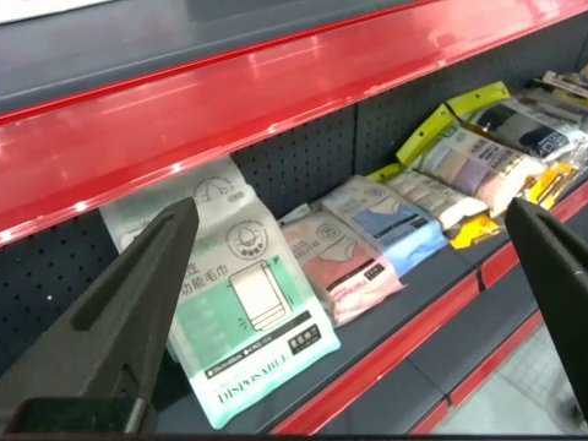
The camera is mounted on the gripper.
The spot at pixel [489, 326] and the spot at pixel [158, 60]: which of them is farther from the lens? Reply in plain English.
My answer is the spot at pixel [489, 326].
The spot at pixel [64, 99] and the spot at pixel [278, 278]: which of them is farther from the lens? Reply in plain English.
My answer is the spot at pixel [278, 278].
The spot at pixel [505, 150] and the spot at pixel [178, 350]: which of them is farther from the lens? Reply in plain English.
My answer is the spot at pixel [505, 150].
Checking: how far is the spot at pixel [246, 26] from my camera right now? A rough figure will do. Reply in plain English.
Its depth is about 19 cm.
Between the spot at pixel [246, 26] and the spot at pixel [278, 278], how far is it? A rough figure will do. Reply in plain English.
Approximately 36 cm.
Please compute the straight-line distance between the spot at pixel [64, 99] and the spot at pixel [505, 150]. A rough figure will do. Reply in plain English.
Approximately 70 cm.
